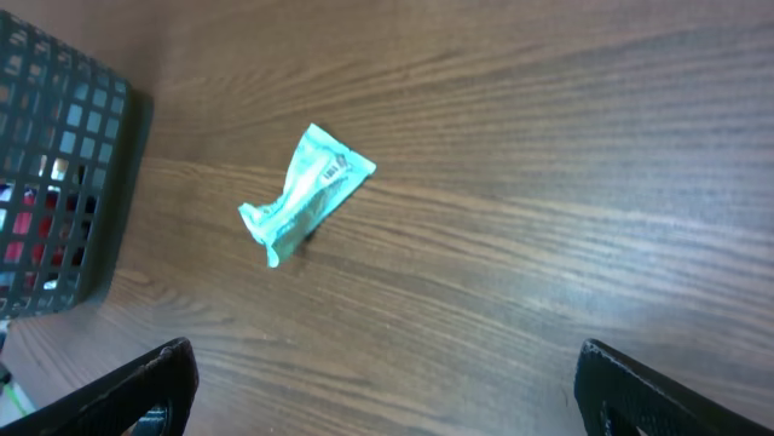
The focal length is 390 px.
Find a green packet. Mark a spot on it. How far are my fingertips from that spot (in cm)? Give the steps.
Where the fingertips would meet: pixel (382, 360), depth ≈ 9.5 cm
Green packet: pixel (329, 170), depth ≈ 34.5 cm
Ahead = object depth - fingertip depth = 34.5 - 9.5 = 25.0 cm
Right of the fingertips ≈ -4.7 cm
Down from the fingertips ≈ -7.5 cm
Straight-line distance = √(ahead² + right² + down²) = √(25.0² + (-4.7)² + (-7.5)²) = 26.5 cm
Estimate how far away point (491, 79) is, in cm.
31.0
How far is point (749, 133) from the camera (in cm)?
22.0
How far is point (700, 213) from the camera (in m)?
0.225
